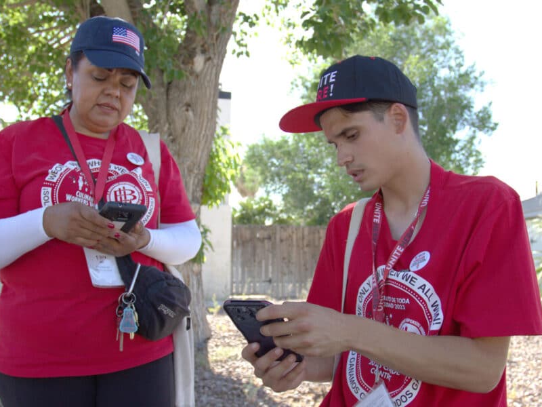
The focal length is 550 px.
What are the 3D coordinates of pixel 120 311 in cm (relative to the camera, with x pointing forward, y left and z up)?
(206, 56, -40)

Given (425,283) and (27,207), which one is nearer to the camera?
(425,283)

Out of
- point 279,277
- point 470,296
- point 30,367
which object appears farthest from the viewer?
point 279,277

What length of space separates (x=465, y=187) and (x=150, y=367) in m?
1.34

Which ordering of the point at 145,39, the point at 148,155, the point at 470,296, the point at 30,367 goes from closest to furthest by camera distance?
1. the point at 470,296
2. the point at 30,367
3. the point at 148,155
4. the point at 145,39

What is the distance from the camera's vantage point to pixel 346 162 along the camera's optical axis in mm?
1781

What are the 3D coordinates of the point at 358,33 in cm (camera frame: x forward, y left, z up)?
(656, -105, 203)

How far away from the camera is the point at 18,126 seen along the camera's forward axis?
2.24 metres

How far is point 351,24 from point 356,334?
521cm

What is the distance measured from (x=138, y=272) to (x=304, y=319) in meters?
1.01

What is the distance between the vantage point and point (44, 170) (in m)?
2.14

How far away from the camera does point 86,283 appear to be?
2.07 m

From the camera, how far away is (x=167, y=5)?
5472 millimetres

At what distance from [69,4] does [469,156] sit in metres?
16.0

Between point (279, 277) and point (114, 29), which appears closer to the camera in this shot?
point (114, 29)

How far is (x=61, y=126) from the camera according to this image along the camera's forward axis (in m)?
2.29

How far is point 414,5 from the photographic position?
222 inches

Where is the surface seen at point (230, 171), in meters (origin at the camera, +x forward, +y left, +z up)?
(6.62, 0.49, 0.39)

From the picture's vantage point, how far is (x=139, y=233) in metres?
2.11

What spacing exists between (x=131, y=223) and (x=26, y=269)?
0.44 m

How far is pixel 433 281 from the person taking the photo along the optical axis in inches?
60.9

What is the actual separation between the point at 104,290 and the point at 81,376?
0.32 meters

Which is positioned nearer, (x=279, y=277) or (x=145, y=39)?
(x=145, y=39)
